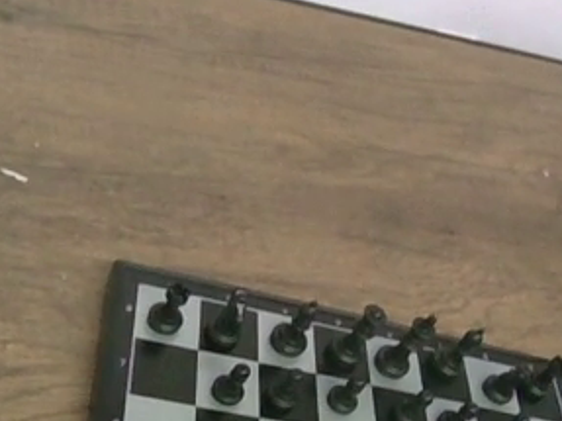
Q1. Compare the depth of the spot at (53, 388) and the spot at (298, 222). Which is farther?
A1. The spot at (298, 222).

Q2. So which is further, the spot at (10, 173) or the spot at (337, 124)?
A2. The spot at (337, 124).

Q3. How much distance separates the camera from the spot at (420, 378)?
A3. 41.5 cm.

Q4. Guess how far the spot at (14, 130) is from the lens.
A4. 44.6 cm.

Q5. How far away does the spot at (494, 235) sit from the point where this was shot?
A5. 55.9 cm.

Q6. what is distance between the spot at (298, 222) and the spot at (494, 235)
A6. 16.0 cm.

